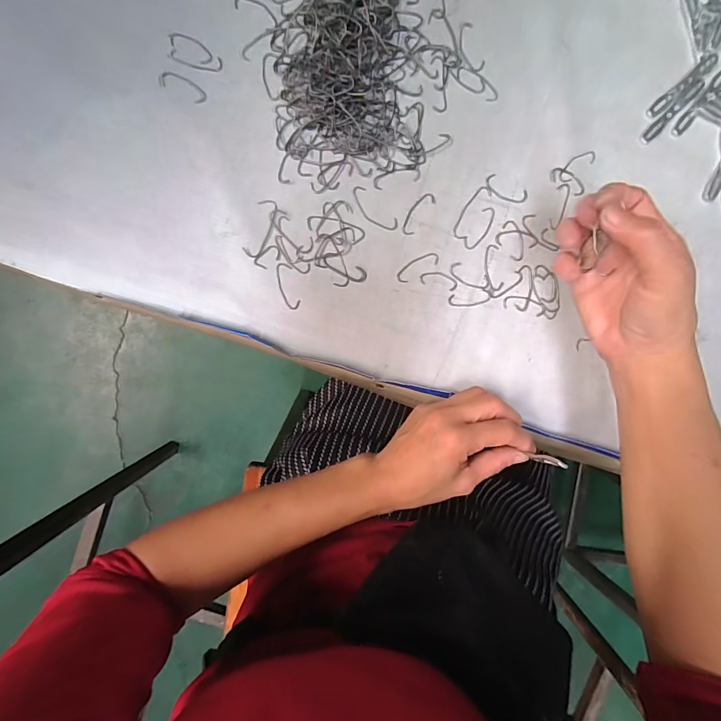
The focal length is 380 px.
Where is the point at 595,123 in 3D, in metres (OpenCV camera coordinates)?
(0.203, -0.204, 0.330)

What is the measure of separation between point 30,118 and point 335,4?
0.862 feet

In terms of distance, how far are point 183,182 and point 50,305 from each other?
1.123 meters

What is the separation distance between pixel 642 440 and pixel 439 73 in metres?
0.327

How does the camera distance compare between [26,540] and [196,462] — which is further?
[196,462]

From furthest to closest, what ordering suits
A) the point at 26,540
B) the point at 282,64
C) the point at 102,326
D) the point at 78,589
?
1. the point at 102,326
2. the point at 26,540
3. the point at 282,64
4. the point at 78,589

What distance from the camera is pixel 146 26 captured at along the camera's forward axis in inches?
12.32

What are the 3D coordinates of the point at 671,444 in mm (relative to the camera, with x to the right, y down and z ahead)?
(195, 53, 239)

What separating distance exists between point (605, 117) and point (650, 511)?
0.321 m

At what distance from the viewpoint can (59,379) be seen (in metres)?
1.174

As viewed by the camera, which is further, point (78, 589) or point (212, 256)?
point (212, 256)

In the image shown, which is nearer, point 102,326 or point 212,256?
point 212,256

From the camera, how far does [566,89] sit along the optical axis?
0.326 metres

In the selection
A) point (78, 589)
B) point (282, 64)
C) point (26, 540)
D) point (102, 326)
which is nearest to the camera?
point (78, 589)

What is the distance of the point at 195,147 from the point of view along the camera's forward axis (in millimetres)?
320

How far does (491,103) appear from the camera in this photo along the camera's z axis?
1.073 feet

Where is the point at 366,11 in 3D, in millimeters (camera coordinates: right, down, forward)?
(4, -275, 300)

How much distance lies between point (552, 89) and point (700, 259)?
0.200 metres

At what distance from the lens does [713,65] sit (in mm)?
327

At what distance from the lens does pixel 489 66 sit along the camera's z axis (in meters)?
0.324

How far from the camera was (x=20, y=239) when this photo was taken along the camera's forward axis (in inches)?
12.74

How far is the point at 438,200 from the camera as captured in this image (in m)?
0.329

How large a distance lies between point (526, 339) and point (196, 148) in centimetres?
32.7
